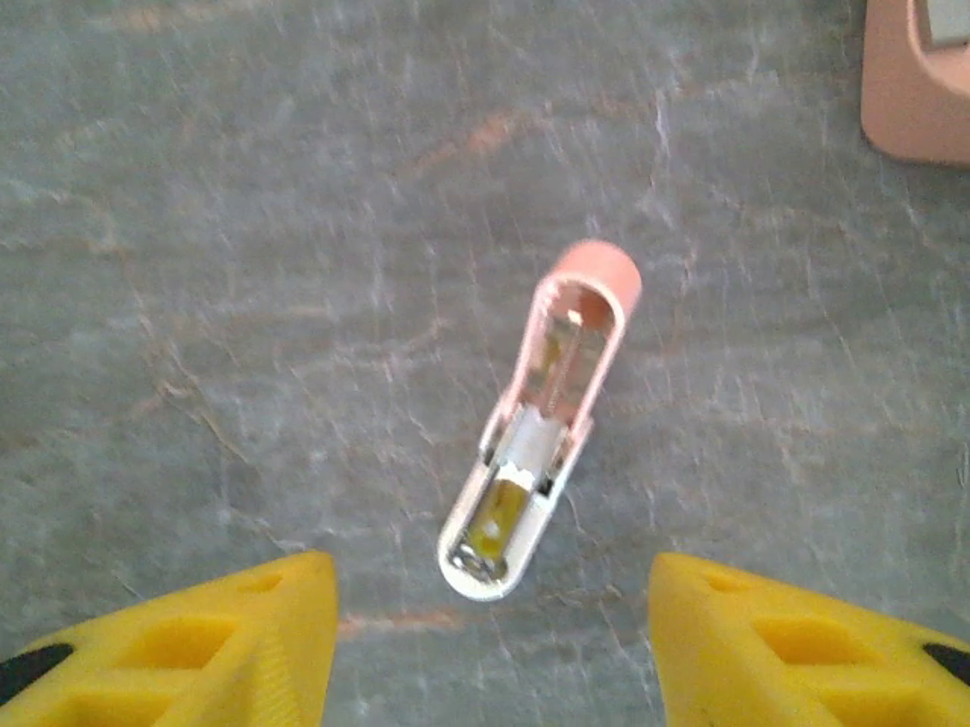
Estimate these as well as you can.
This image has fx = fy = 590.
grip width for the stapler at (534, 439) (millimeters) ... 28
